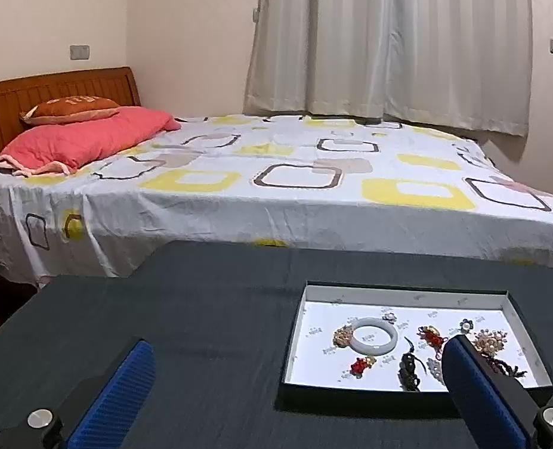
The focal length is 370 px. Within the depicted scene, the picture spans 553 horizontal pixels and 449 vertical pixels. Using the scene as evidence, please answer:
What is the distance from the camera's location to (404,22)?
67.72 inches

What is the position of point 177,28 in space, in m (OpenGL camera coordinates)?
(-0.646, 1.251, -2.058)

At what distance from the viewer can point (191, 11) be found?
6.562 feet

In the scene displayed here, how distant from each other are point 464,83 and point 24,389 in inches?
86.61

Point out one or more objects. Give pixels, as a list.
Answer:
- white jade bangle (375, 336)

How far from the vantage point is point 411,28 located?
1.707 m

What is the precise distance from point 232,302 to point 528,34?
2.199 metres

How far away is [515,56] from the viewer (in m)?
1.630

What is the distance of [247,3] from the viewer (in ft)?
6.327

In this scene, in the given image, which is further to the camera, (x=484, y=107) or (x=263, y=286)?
(x=484, y=107)

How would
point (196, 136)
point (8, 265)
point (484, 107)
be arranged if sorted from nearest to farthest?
point (8, 265)
point (196, 136)
point (484, 107)

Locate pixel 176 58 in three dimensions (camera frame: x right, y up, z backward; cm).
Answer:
(-65.3, 106.5, -213.6)

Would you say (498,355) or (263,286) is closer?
(498,355)

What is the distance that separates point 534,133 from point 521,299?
1.866 m

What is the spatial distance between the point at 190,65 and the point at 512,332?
2.248 meters

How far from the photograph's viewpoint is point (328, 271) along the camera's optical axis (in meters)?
0.670

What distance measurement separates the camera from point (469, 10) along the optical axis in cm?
158.5

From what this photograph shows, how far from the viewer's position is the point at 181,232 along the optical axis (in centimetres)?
83.2
